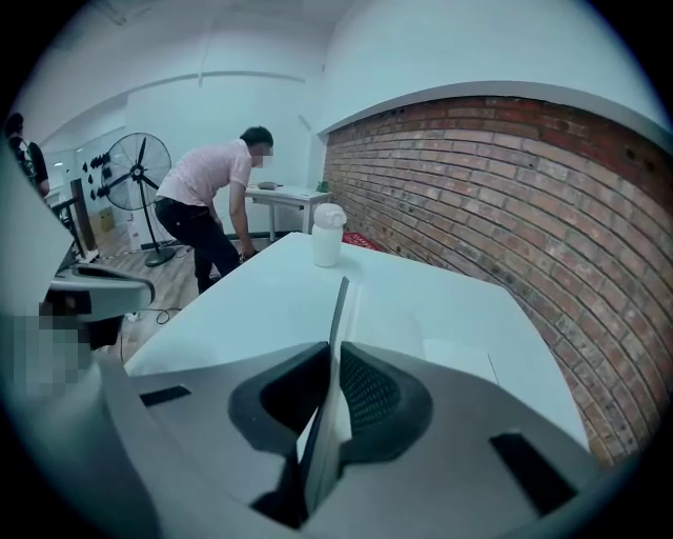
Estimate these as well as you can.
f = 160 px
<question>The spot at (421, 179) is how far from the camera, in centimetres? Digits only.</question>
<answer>70.2</answer>
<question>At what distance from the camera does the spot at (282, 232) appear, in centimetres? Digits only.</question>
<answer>212.6</answer>
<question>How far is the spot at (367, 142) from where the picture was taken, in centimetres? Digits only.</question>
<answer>103.1</answer>
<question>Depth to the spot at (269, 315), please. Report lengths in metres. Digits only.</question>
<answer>0.231</answer>
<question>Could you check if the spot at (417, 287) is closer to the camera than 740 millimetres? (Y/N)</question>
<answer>Y</answer>
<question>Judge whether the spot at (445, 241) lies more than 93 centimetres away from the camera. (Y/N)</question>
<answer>N</answer>
